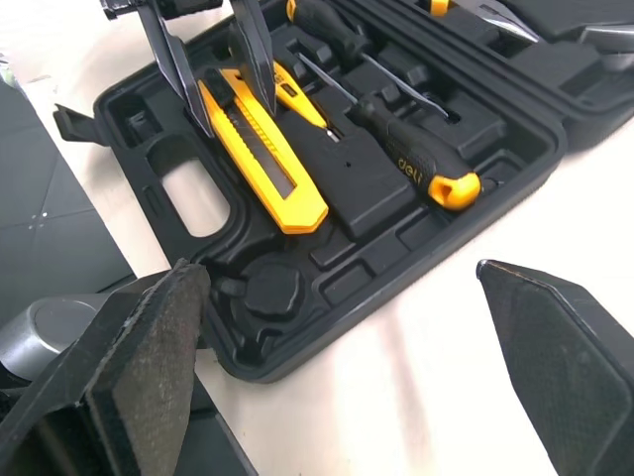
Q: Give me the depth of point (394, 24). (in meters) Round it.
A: It's 0.24 meters away.
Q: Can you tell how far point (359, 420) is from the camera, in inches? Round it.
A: Maybe 6 inches.
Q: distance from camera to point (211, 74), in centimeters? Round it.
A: It's about 23 centimeters away.
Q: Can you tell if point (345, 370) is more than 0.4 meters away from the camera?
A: No
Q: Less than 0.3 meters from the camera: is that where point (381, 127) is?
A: Yes
